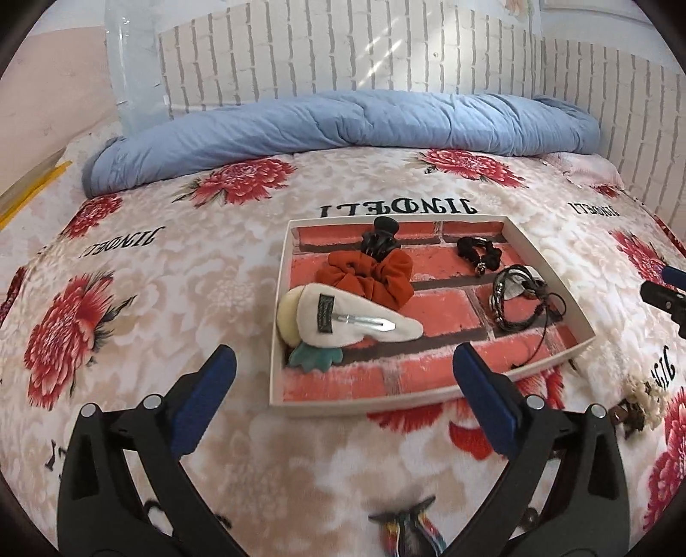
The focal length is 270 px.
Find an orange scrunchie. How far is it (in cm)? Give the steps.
Pixel: (382, 283)
Opposite edges: (329, 254), (410, 284)
Size in pixels = √((410 - 329)² + (284 - 254)²) = 86 px
Physical size ≈ 9.1 cm
Depth = focal length × physical size / size in pixels = 270 × 9.1 / 86 = 28.6 cm
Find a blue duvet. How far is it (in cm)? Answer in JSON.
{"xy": [498, 124], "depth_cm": 64.3}
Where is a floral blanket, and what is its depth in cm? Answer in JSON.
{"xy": [158, 273], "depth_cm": 32.4}
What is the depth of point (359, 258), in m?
0.282
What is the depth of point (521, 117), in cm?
62.8
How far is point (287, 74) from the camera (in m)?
0.843
